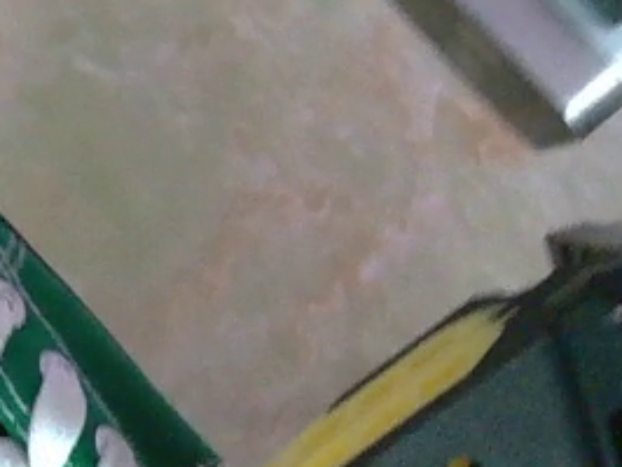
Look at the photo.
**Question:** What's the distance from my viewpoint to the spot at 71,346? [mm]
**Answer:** About 163 mm from the camera.

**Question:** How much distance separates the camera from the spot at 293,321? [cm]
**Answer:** It's roughly 26.6 cm from the lens.

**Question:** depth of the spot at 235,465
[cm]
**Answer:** Close to 22.5 cm.

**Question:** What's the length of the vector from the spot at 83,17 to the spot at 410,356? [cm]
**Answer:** Close to 17.2 cm.

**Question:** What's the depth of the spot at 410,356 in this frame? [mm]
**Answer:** Depth: 163 mm.

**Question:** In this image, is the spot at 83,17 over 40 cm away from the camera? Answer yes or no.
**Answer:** no

